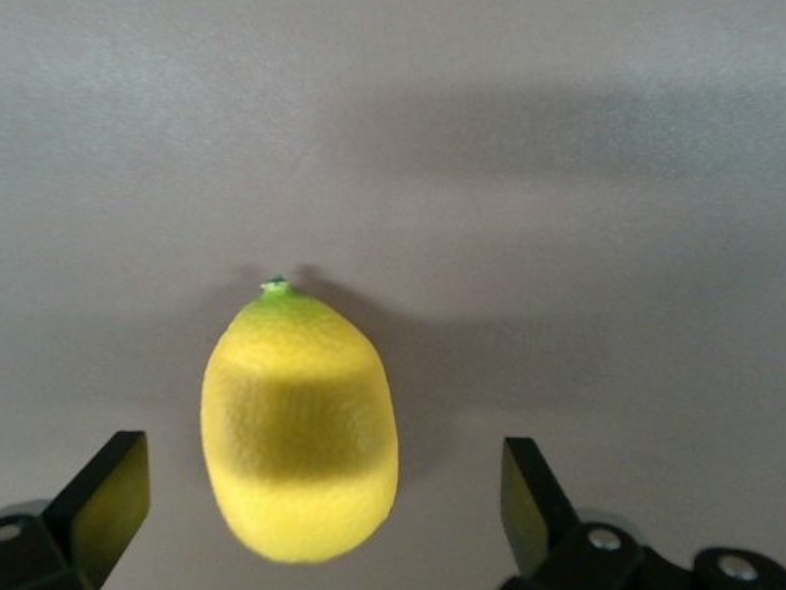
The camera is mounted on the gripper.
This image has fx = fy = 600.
Input: How long is the lemon at its longest point? Roughly is fine.
Output: 9 cm
Input: Any idea how wide the lemon is? Roughly is fine.
Output: 6 cm
Input: What depth does the camera see the lemon at? Roughly is fine.
Output: 18 cm
